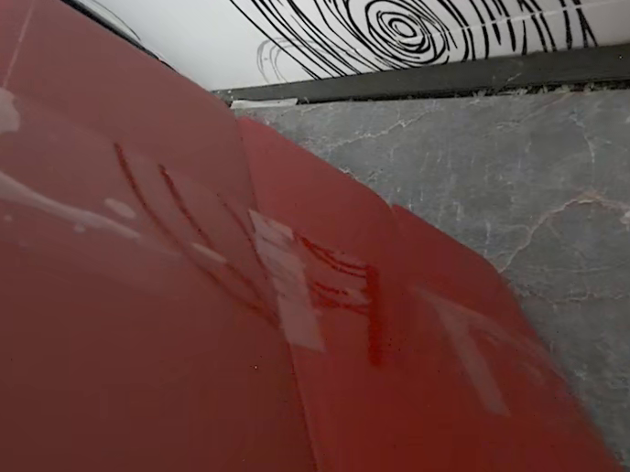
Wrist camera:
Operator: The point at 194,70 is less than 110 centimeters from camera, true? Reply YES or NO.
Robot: YES
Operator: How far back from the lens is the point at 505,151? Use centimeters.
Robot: Depth: 32.5 centimeters.
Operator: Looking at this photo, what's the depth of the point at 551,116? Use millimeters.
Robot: It's roughly 306 millimeters from the lens.
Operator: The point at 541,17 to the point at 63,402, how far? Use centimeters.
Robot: My estimate is 31.8 centimeters.
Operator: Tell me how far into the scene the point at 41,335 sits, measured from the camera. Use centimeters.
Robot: 11.7 centimeters, roughly.
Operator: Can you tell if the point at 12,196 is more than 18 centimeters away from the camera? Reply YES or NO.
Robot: NO
